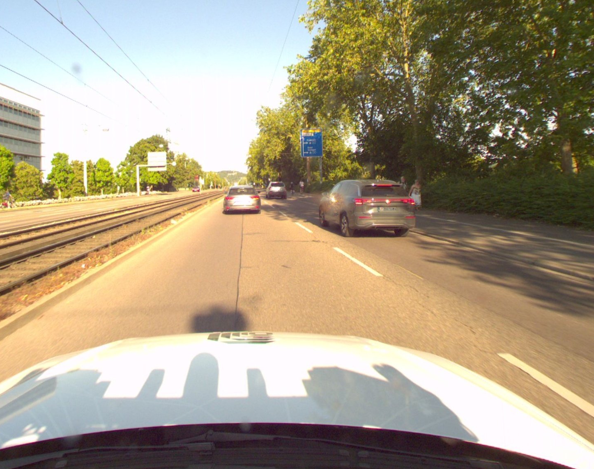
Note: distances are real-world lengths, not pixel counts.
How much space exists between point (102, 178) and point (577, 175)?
61.4 m

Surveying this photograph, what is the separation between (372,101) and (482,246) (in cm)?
2576

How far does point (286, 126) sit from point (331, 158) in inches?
548

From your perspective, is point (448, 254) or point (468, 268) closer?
point (468, 268)

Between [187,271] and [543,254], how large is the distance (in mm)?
7006

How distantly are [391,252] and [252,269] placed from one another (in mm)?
3523

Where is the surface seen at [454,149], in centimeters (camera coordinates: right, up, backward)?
(782, 437, -2139)

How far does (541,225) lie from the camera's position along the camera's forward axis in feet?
44.1

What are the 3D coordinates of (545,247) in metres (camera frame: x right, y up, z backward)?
(5.22, -0.21, -9.64)

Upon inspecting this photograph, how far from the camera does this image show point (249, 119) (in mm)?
39504

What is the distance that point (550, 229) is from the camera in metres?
12.3

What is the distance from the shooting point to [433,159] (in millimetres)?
22901

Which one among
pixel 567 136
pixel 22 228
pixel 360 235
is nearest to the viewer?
pixel 360 235

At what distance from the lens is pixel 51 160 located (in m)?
48.3

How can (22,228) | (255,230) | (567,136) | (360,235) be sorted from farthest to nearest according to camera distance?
(567,136)
(22,228)
(255,230)
(360,235)

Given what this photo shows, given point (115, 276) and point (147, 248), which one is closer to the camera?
point (115, 276)

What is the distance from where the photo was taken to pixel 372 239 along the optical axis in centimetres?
1125

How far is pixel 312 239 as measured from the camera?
36.7 ft

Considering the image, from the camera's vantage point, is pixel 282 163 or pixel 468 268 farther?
pixel 282 163

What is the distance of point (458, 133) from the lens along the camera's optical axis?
20800mm

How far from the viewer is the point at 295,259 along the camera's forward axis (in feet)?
26.8

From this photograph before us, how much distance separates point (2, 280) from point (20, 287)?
1513 mm

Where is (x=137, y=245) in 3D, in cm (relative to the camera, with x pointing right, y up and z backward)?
(-371, -27, -886)
